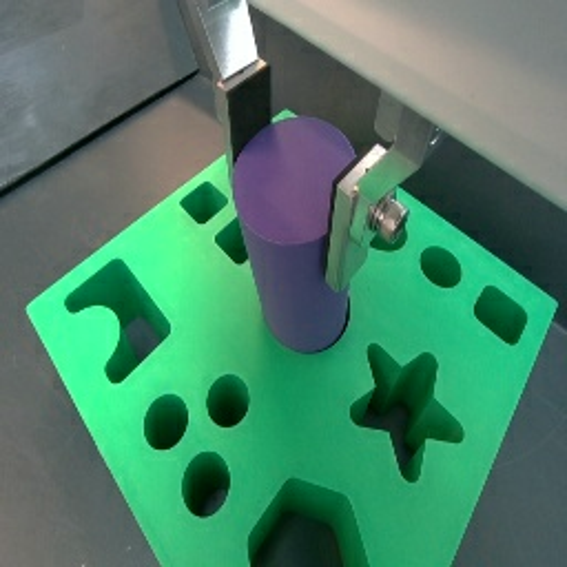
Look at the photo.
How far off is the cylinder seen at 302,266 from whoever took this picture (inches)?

5.4in.

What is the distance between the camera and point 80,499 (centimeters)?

19.9cm.

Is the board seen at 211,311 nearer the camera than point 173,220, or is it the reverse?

The board seen at 211,311.

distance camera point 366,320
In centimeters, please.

20.1cm.

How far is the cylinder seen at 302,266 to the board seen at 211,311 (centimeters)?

8.3cm.

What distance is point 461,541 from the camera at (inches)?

7.6in.

